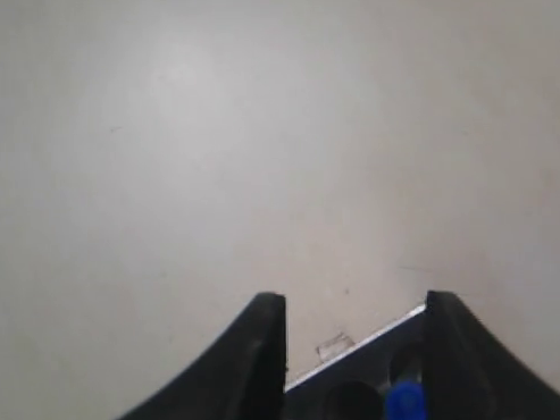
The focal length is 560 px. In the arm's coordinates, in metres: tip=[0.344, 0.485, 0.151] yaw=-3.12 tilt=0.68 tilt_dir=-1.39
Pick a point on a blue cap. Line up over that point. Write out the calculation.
Blue cap: at (406, 406)
Where the gripper would land: (380, 345)
Error right in the image ≈ 0.010 m
Error up in the image ≈ -0.017 m
Image right, in the arm's axes = (cos(yaw), sin(yaw)) = (cos(-3.12), sin(-3.12)) = (-1.000, -0.022)
Image up, in the arm's axes = (-sin(yaw), cos(yaw)) = (0.022, -1.000)
Move = error right × image right + error up × image up = 0.010 × (-1.000, -0.022) + (-0.017) × (0.022, -1.000) = (-0.010, 0.017) m
New position = tip + move = (0.344, 0.485) + (-0.010, 0.017) = (0.334, 0.502) m
Length of the move = √((-0.010)² + 0.017²) = 0.01972 m
Lined up before moving (within 0.02 m)? 0.01972 < 0.02, so yes
